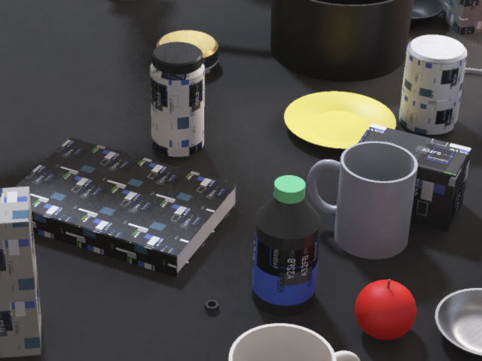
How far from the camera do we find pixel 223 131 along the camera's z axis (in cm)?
145.7

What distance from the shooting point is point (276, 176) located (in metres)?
1.38

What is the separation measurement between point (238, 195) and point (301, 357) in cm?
37.7

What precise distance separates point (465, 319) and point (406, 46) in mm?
565

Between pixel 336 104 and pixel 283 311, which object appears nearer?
pixel 283 311

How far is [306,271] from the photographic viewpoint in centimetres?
113.7

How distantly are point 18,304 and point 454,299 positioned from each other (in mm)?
434

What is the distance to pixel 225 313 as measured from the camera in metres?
1.16

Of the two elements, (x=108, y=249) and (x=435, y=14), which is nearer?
(x=108, y=249)

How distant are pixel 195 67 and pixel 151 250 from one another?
0.25 metres

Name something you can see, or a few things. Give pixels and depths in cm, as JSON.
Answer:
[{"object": "plate", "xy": [336, 118], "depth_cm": 148.4}, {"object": "can", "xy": [432, 85], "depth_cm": 141.6}]

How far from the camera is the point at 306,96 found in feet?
4.95

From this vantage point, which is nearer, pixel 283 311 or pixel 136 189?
pixel 283 311

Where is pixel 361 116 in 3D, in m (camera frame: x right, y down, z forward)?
(0.156, -0.083, 1.490)

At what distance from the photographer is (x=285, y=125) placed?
1.47 metres

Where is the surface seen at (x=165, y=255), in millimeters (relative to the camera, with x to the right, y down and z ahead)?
(-79, 78, 1200)

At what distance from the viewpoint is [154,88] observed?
135.7cm

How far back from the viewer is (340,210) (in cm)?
124.2
